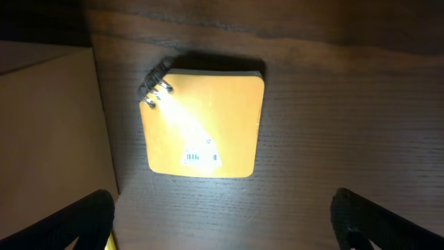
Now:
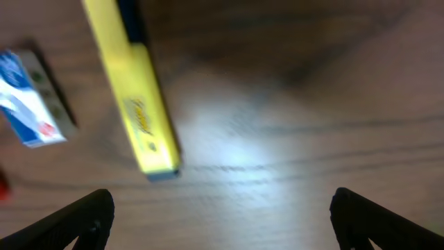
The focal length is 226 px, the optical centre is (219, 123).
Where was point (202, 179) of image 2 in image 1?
out of view
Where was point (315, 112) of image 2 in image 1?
out of view
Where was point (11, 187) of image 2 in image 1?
out of view
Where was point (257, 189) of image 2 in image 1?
out of view
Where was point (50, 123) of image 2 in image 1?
out of view
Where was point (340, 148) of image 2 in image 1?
out of view
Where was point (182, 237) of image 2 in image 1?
out of view
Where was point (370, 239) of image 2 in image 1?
on the gripper
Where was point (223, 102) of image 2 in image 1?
out of view
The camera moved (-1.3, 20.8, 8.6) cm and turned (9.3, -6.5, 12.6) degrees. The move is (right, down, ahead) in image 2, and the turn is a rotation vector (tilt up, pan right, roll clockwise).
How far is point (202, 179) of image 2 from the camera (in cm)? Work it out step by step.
Same point in image 1: out of view, so can't triangulate
Estimated depth ≈ 15.8 cm
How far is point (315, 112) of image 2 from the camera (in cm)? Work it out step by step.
Same point in image 1: out of view, so can't triangulate
Estimated depth ≈ 13.7 cm
